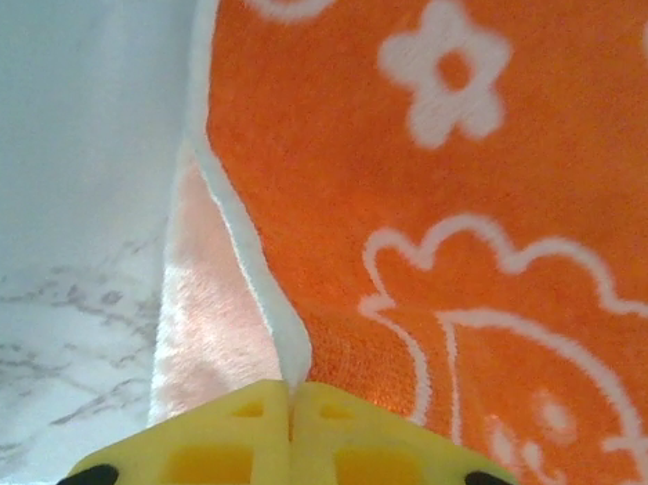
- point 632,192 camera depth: 22.0 cm
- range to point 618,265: 21.6 cm
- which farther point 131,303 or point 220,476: point 131,303
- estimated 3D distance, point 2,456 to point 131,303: 5.8 cm
